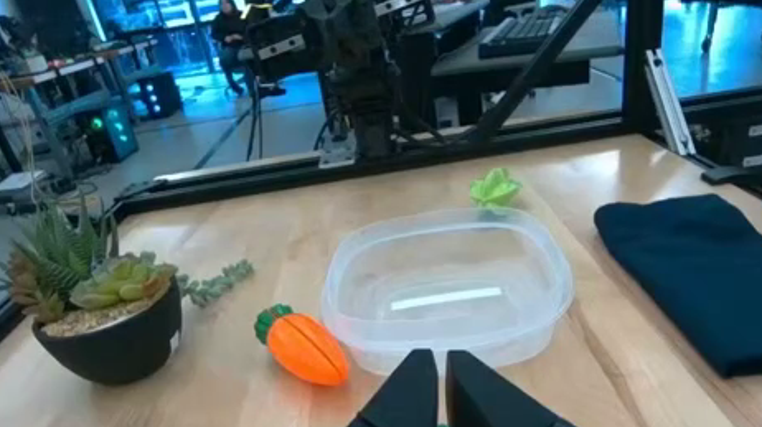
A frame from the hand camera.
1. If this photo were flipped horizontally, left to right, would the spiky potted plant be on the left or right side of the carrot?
right
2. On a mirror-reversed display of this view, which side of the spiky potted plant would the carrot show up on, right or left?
left
